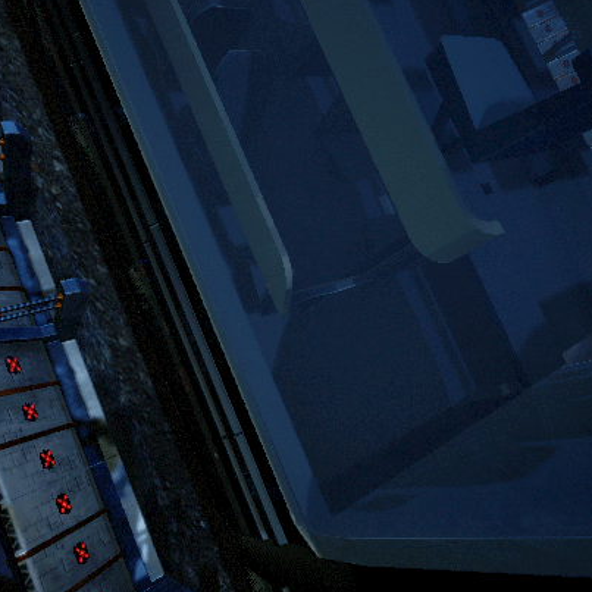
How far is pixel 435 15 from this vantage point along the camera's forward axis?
9.64 feet

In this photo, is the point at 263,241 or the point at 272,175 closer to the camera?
the point at 263,241

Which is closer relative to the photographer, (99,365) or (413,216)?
(413,216)

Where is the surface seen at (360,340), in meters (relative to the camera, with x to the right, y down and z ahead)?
(0.54, 0.39, 4.04)

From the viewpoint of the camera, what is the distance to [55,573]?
9.63ft

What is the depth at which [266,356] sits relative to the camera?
3.53 metres

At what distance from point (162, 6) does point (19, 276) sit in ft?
8.18

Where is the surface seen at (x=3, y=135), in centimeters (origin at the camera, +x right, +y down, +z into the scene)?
(-203, -109, 326)

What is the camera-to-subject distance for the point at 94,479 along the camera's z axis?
367cm

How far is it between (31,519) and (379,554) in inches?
94.0

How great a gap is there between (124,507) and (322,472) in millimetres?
1795

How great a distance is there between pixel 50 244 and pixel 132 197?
2.00m

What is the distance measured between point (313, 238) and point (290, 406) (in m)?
1.51

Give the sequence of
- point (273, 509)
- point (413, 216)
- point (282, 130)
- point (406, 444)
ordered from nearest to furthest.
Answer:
point (413, 216)
point (273, 509)
point (406, 444)
point (282, 130)

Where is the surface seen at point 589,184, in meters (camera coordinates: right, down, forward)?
(1.66, -0.62, 2.82)

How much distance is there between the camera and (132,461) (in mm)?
4300

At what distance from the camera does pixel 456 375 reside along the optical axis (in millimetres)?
4457

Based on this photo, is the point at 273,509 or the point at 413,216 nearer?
the point at 413,216

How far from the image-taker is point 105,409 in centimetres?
423

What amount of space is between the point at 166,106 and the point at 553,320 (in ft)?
10.5

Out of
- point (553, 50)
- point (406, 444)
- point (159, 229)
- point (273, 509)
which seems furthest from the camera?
point (553, 50)

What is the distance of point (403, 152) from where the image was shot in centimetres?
174

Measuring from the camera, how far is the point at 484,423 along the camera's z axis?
3216 millimetres
